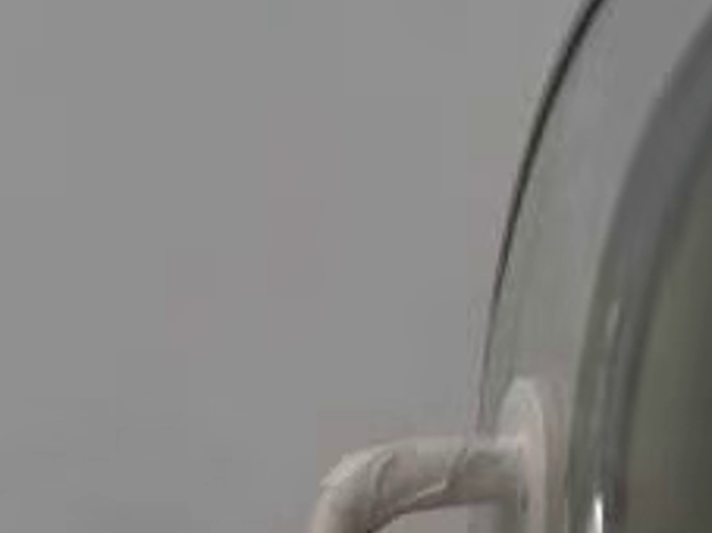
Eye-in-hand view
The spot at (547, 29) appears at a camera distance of 55.4 centimetres.
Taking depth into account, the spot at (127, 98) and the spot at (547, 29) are 21.7 centimetres apart.
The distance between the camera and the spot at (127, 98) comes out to 51.5 centimetres.
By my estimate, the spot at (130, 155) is 51.2 centimetres from the camera.
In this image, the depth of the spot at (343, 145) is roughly 52.9 centimetres.
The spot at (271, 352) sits 50.8 centimetres from the camera.
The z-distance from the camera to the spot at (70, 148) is 50.7 centimetres.
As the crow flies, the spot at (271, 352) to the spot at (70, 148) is 14.1 centimetres.
